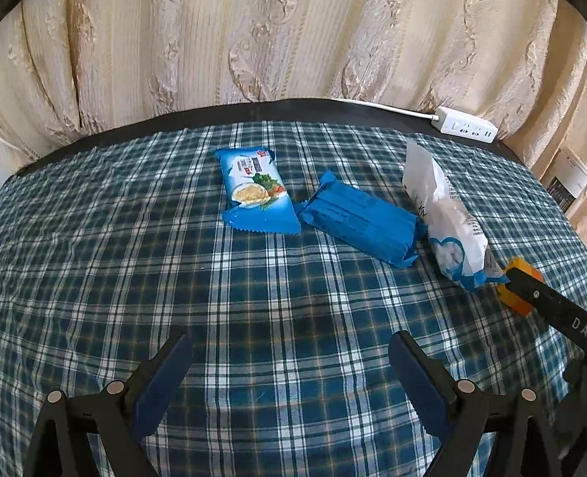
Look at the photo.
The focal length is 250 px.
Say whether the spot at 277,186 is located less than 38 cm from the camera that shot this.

Yes.

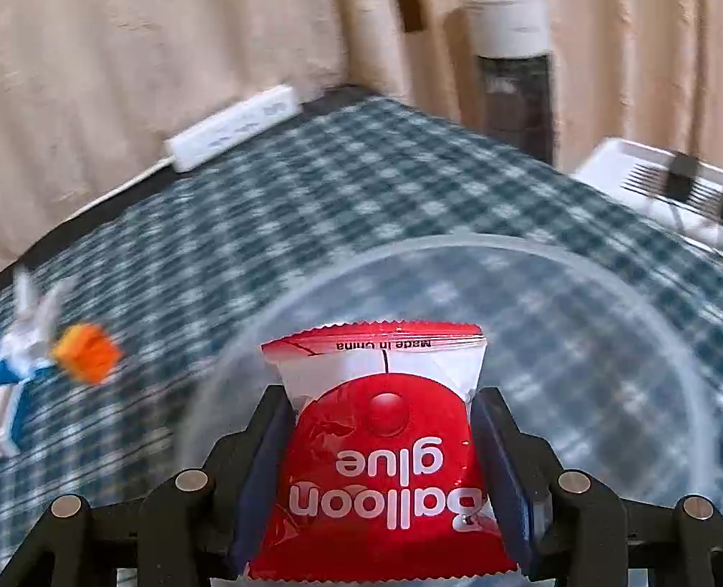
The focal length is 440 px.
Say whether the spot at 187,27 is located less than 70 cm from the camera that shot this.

Yes.

